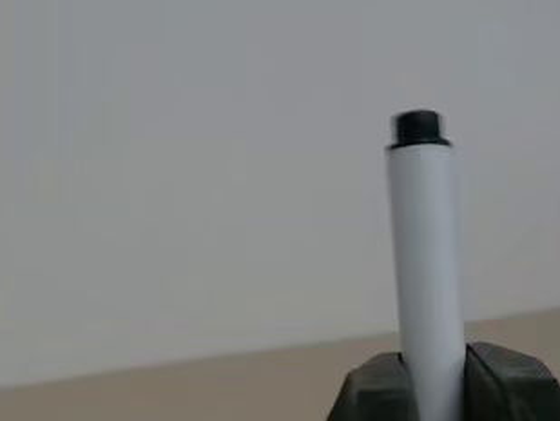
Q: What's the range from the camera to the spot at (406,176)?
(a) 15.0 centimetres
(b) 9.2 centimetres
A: b
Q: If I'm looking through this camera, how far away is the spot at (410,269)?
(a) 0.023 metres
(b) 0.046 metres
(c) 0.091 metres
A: c
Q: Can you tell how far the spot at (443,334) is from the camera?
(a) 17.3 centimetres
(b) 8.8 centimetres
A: b
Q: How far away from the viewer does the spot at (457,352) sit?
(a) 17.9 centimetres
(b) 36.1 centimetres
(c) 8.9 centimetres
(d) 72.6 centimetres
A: c
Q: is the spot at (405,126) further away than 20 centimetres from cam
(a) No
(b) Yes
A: a
